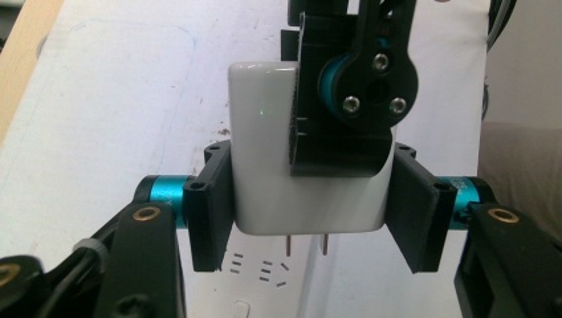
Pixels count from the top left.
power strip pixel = (265, 293)
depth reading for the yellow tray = Not visible.
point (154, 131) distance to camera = 12 in.
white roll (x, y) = Not in frame.
